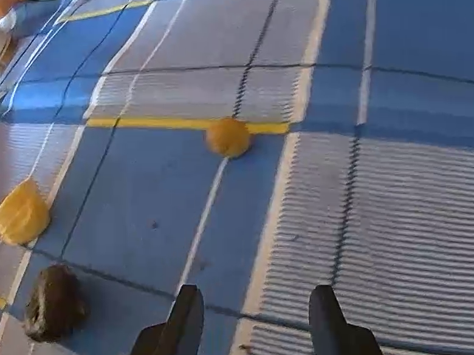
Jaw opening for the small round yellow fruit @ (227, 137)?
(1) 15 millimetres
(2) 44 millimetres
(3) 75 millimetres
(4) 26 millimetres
(4) 26 millimetres
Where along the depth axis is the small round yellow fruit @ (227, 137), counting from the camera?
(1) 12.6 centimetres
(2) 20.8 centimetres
(2) 20.8 centimetres
